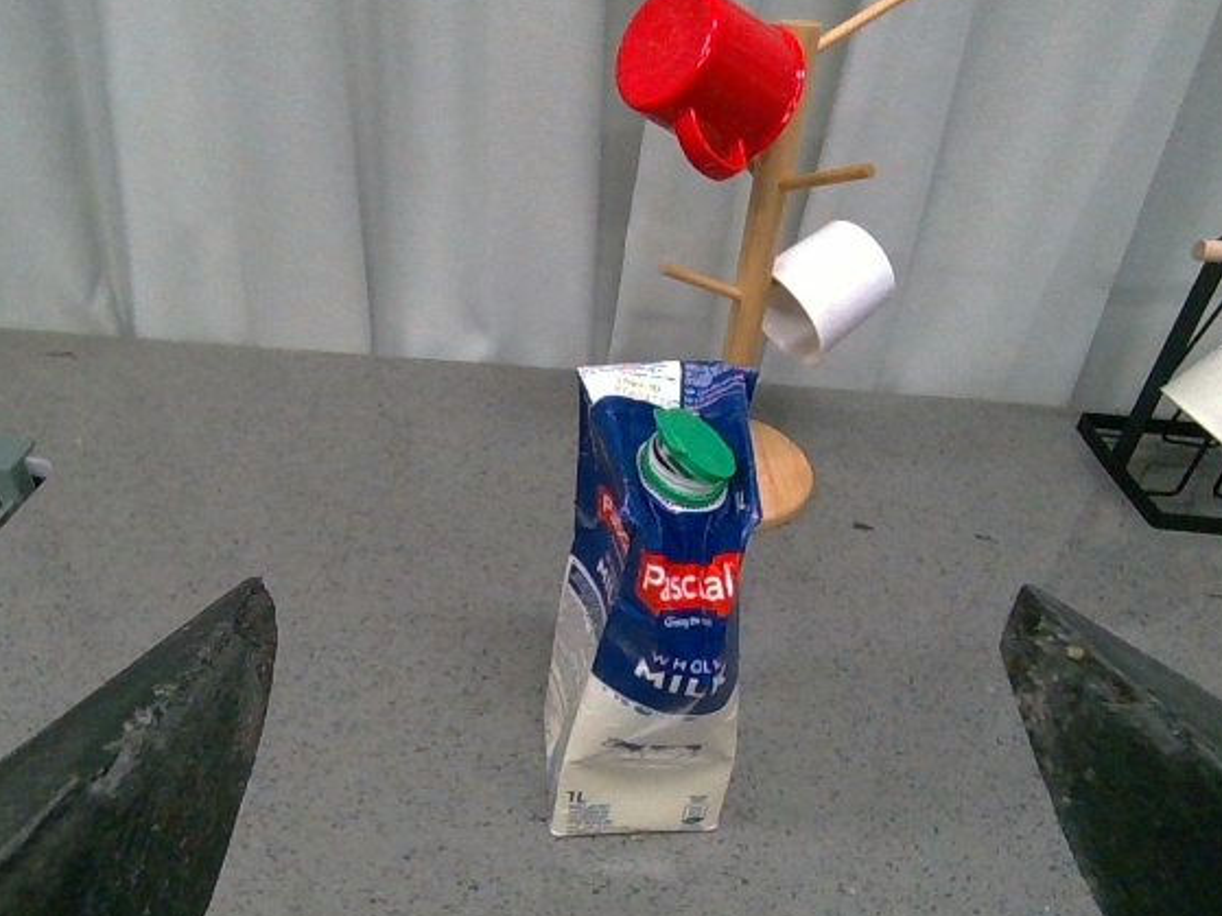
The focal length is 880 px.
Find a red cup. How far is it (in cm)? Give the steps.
Pixel: (707, 68)
Endpoints: (643, 6), (779, 133)
Apparent size = sqrt((779 - 643)^2 + (133 - 6)^2) = 186 px
Actual size: about 9.1 cm
Distance = focal length * actual size / apparent size = 880 * 9.1 / 186 = 43.1 cm
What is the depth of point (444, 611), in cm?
48.7
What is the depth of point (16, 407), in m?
0.638
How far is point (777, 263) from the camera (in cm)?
53.5
